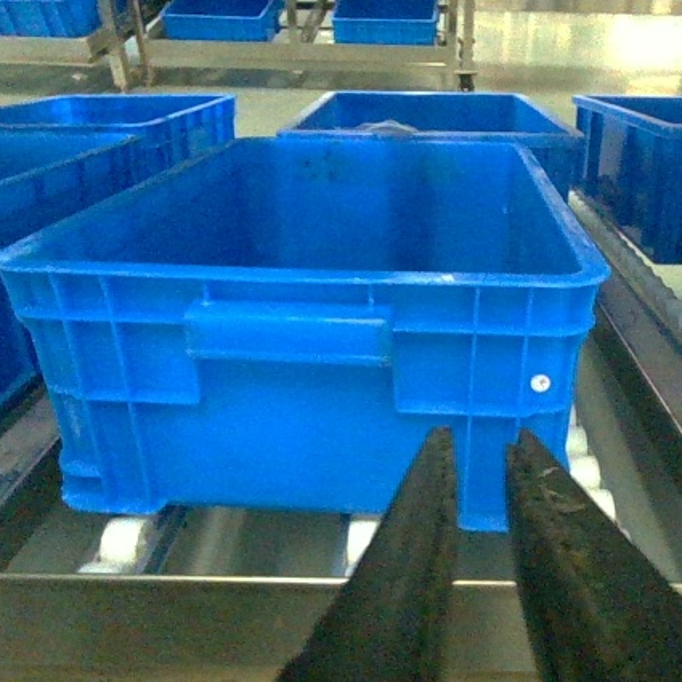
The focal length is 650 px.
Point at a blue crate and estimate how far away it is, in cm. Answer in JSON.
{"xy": [308, 299], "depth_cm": 31.9}
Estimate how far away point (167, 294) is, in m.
0.325
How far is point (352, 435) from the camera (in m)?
0.358
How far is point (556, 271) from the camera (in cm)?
40.5
